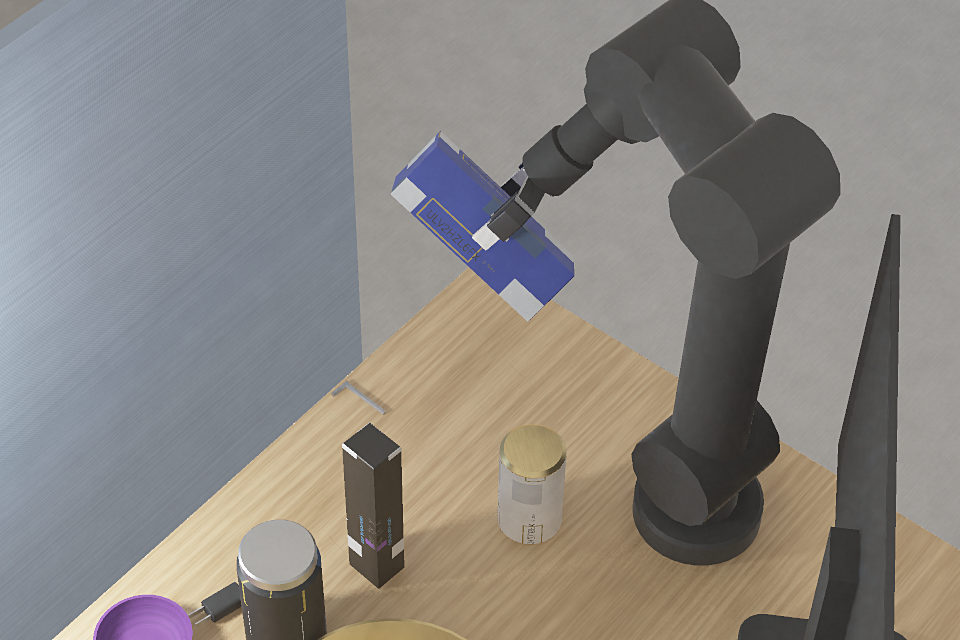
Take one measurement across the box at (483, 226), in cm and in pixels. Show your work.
Real size ~ 19.8 cm
Edge pixels: (412, 159), (555, 294)
Apparent size = sqrt((555 - 412)**2 + (294 - 159)**2) = 197 px
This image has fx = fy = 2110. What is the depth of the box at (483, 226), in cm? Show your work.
Distance = focal length * real size / apparent size = 2110 * 19.8 / 197 = 212.1 cm
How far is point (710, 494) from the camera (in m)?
2.03
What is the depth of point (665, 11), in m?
1.99
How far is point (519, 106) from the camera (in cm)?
351.8
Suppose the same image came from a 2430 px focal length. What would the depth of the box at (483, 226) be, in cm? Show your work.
Distance = focal length * real size / apparent size = 2430 * 19.8 / 197 = 244.2 cm
